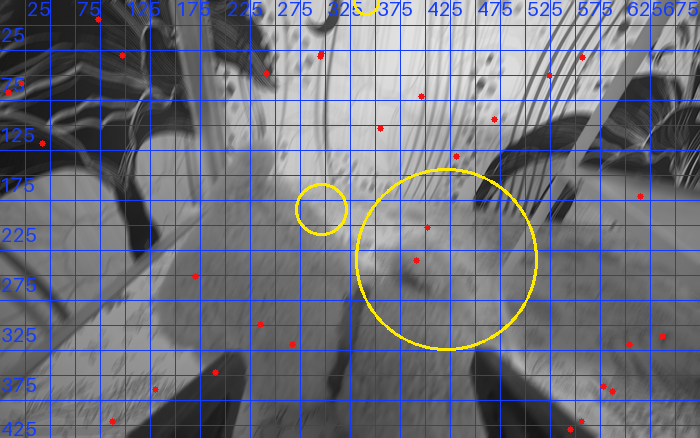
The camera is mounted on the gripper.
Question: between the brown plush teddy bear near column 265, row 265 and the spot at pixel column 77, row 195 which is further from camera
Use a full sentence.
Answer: Between the brown plush teddy bear near column 265, row 265 and the spot at pixel column 77, row 195, the greater distance from the camera belongs to the spot at pixel column 77, row 195.

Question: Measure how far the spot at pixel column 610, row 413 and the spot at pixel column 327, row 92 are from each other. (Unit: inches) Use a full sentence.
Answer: The straight-line distance between the spot at pixel column 610, row 413 and the spot at pixel column 327, row 92 is 20.3 inches.

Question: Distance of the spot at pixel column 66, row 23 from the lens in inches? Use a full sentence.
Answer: From the viewpoint of this photo, the spot at pixel column 66, row 23 is 9.4 inches away.

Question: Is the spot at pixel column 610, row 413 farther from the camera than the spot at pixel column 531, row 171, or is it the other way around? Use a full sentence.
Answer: Of the spot at pixel column 610, row 413 and the spot at pixel column 531, row 171, the more remote from the camera is the spot at pixel column 531, row 171.

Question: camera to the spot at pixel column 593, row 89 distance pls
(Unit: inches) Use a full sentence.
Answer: Measured from the camera, the spot at pixel column 593, row 89 is 15.8 inches away.

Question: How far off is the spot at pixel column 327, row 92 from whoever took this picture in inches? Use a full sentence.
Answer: The z-distance from the camera to the spot at pixel column 327, row 92 is 17.3 inches.

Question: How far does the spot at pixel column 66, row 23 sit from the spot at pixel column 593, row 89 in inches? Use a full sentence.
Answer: The vector from the spot at pixel column 593, row 89 to the spot at pixel column 66, row 23 has a length of 27.2 inches.

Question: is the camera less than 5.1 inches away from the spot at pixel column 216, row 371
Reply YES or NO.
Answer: YES.

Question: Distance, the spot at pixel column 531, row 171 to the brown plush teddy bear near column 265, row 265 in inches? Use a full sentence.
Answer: The vector from the spot at pixel column 531, row 171 to the brown plush teddy bear near column 265, row 265 has a length of 20.5 inches.

